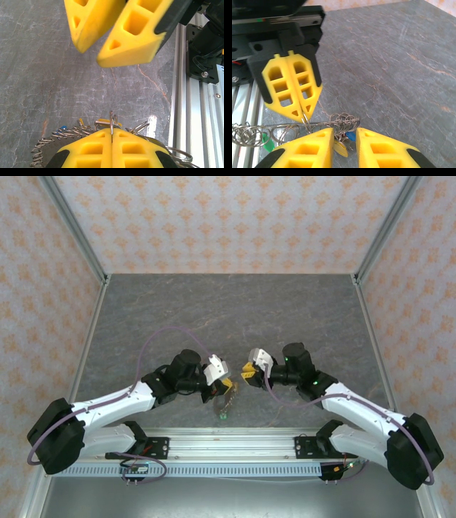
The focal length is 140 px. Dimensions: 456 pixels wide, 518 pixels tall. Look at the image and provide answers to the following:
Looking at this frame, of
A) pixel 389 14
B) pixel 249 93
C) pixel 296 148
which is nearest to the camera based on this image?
pixel 296 148

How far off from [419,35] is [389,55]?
16.3 cm

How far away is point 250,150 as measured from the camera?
0.23 meters

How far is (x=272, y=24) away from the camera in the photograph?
0.11m

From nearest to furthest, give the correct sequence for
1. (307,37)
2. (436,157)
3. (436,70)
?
1. (307,37)
2. (436,157)
3. (436,70)

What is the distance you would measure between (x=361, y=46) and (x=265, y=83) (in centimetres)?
34.8

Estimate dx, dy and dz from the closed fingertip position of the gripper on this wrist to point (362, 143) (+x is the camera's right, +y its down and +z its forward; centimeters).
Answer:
(0.8, -0.4, -2.4)

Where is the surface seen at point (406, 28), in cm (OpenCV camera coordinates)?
(22.1, -19.8, 49.1)

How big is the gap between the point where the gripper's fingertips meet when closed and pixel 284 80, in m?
0.07

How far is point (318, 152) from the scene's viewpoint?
6.1 cm

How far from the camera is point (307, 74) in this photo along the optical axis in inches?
4.91

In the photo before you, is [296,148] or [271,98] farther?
[271,98]

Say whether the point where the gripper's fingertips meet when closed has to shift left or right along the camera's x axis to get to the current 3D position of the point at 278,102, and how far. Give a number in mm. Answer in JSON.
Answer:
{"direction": "left", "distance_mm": 55}

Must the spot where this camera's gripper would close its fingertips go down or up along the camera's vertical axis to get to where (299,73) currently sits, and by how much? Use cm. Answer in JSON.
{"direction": "up", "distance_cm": 4.4}

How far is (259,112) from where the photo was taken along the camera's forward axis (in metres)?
0.28

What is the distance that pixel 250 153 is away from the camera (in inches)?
9.07

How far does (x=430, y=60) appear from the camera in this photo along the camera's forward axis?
37.5 centimetres

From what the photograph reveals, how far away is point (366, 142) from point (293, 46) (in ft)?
0.31

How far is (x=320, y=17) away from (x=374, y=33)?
0.36 metres

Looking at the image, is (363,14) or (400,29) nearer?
(400,29)

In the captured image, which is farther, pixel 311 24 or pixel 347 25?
pixel 347 25

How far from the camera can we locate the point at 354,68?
1.170ft

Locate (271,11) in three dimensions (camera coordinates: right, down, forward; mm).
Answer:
(-51, -50, 94)

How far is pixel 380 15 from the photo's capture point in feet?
1.83

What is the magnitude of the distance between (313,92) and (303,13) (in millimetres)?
74

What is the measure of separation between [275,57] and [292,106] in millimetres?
43

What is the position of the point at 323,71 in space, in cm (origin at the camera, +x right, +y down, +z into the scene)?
(-5.6, -3.0, 35.2)
